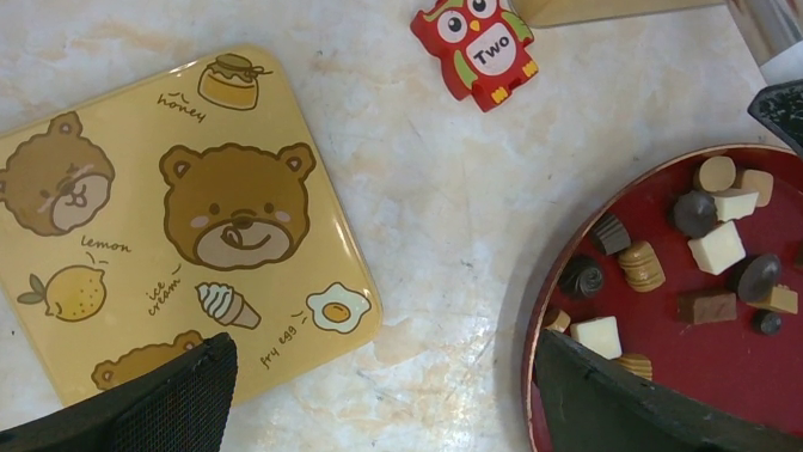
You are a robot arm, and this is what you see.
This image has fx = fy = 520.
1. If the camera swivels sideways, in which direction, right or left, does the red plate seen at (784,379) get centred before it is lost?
Right
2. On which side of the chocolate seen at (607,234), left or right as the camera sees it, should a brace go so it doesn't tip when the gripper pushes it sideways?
Right
